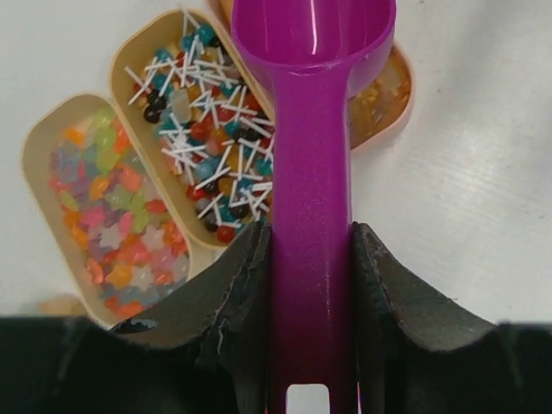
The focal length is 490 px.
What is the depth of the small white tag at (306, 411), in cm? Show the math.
Physical size ~ 1.0 cm
Edge pixels: (286, 411), (329, 411)
Size in pixels = 329 - 286 = 43 px
Distance = focal length * physical size / size in pixels = 490 * 1.0 / 43 = 11.4 cm
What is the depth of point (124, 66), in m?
0.390
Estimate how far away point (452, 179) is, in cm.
36.3
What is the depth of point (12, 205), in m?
0.447
